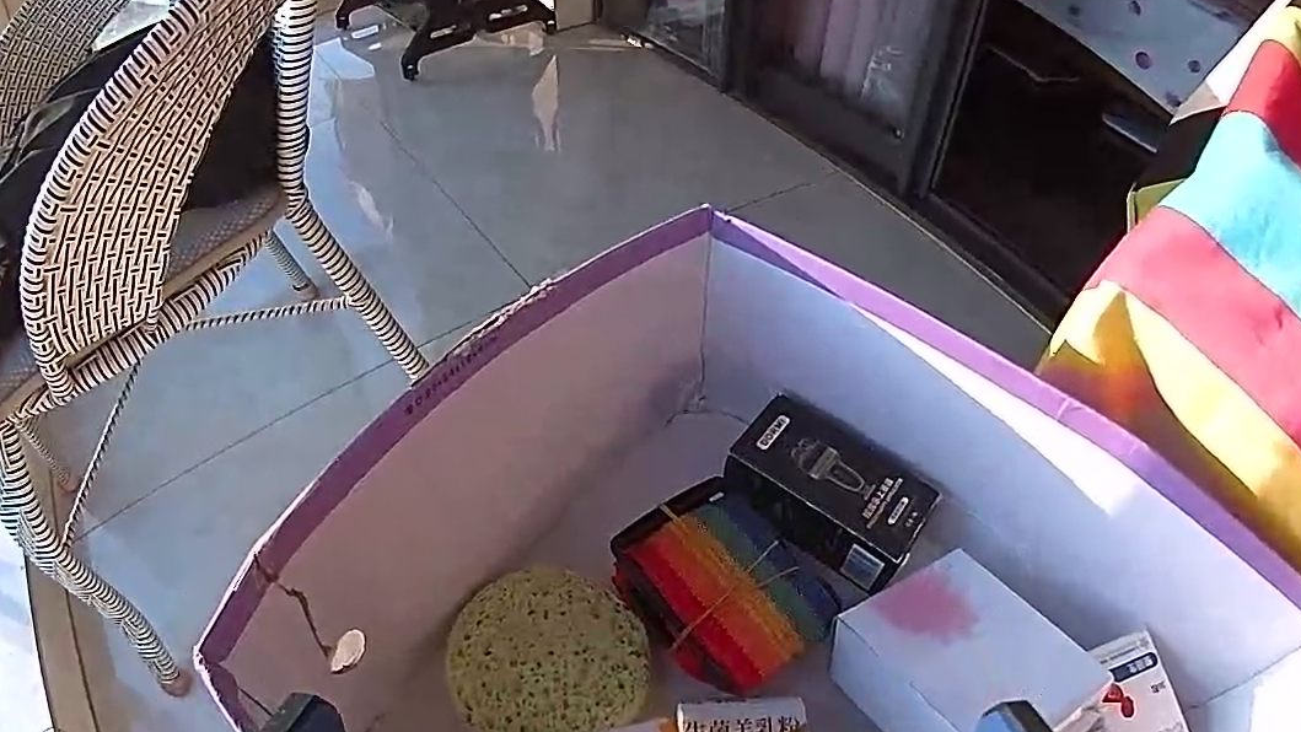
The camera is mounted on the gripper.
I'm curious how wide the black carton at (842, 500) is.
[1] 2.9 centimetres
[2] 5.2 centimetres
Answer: [2]
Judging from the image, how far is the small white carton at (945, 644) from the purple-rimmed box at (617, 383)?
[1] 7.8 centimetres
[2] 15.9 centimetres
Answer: [2]
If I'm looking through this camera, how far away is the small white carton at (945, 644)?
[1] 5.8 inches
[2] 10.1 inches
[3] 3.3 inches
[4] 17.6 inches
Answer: [2]
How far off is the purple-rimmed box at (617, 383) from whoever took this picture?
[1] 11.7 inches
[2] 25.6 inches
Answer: [1]
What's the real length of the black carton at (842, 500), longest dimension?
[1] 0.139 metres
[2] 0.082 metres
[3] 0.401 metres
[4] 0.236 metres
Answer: [2]
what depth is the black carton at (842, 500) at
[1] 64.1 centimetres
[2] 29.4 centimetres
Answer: [2]
